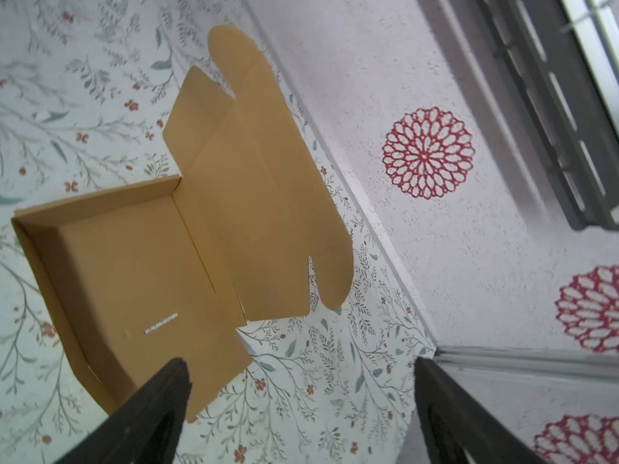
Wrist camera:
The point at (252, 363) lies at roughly 383 mm from the camera.
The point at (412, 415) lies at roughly 564 mm from the camera.
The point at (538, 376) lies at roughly 550 mm from the camera.
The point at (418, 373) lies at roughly 96 mm from the camera.
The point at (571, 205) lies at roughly 342 mm from the camera.
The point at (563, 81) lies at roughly 299 mm from the camera.
